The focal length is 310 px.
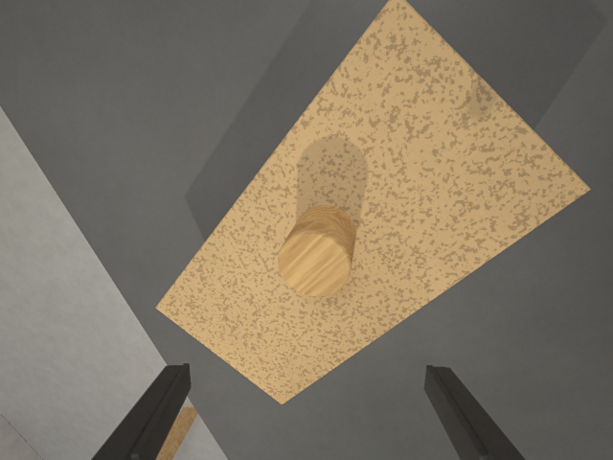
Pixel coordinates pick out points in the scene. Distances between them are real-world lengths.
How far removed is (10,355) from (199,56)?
2293 millimetres

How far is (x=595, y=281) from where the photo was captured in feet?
0.80

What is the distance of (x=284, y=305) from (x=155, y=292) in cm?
21.1

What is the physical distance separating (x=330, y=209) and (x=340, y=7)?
14.5cm

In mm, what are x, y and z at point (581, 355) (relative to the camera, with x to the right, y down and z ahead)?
(242, 110, 272)

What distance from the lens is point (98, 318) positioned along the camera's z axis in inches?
56.42

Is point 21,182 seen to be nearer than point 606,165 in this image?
No

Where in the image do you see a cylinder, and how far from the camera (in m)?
(318, 251), 0.142 m

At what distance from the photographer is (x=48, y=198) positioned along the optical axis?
1.21 meters

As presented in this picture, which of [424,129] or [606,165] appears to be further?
[606,165]

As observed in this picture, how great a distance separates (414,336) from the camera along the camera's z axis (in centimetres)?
30.0

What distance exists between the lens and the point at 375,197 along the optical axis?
0.17 meters

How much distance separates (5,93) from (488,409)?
0.56 m

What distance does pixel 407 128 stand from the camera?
0.489 feet

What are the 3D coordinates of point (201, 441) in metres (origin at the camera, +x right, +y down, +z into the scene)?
(-0.562, 1.132, 1.657)

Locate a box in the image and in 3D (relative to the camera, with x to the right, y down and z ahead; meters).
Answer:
[402,195], at (0.051, -0.018, 0.162)

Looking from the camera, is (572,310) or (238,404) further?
(238,404)

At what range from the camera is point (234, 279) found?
0.679 feet

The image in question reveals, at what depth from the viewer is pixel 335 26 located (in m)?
0.21
